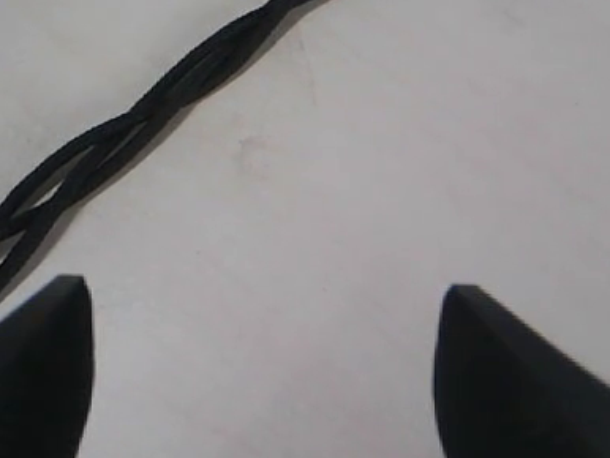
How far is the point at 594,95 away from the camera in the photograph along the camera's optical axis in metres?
0.374

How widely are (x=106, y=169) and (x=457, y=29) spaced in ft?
0.607

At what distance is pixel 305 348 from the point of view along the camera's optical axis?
0.949ft

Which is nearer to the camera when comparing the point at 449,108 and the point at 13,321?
the point at 13,321

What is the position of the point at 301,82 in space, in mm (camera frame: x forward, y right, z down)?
(340, -2, -64)

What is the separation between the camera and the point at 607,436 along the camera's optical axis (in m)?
0.081

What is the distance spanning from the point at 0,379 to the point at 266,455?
0.644ft

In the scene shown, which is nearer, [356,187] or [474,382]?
[474,382]

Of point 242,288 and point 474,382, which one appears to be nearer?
point 474,382

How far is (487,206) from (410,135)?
4.4 centimetres

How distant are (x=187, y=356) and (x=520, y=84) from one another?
0.662 feet

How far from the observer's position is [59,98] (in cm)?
30.9

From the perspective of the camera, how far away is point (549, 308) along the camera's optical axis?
0.319 metres

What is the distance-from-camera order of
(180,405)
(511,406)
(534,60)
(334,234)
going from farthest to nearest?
(534,60) → (334,234) → (180,405) → (511,406)

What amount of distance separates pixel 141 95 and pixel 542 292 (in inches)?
7.09

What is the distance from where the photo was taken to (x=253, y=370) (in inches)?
11.08

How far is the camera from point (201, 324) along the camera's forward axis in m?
0.284

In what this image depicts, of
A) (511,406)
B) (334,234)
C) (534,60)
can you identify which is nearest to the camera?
(511,406)

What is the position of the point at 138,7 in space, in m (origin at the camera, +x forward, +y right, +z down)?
(0.337, -0.075, -0.099)

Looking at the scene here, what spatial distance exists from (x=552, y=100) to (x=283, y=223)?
0.485 ft

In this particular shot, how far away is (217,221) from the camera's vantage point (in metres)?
0.303

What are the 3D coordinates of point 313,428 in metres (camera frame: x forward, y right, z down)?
(0.278, 0.002, 0.068)

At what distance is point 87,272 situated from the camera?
282 millimetres
